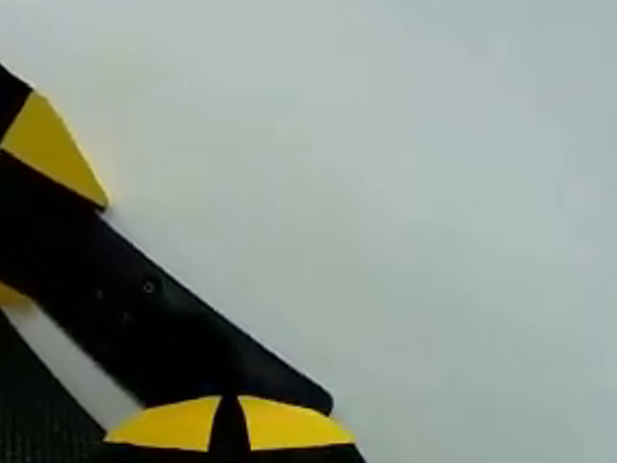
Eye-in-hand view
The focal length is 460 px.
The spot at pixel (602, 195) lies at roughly 15.0 centimeters from the camera.
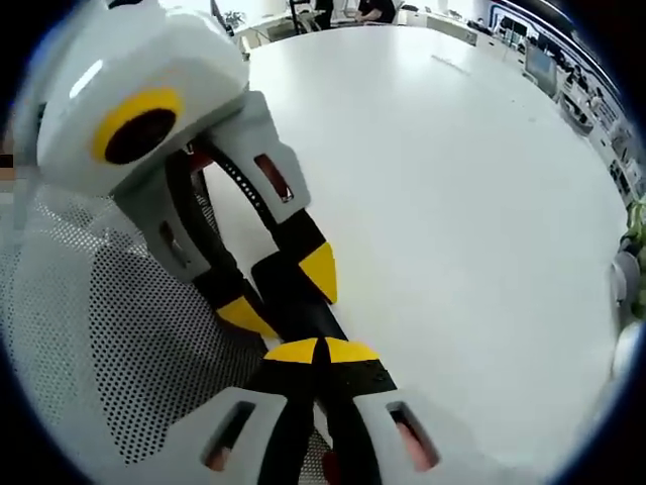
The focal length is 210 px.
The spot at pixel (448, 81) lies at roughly 26.4 centimeters from the camera.
